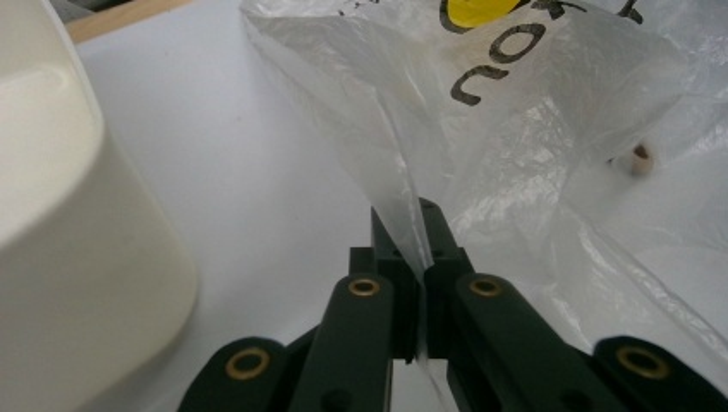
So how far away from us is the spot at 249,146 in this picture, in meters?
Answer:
about 0.231 m
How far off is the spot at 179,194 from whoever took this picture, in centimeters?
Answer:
about 21.0 cm
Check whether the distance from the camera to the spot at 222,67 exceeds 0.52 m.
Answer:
no
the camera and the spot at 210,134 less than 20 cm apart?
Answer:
no
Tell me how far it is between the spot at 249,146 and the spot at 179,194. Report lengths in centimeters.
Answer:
about 5.0 cm
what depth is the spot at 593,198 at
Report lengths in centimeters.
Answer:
about 19.2 cm
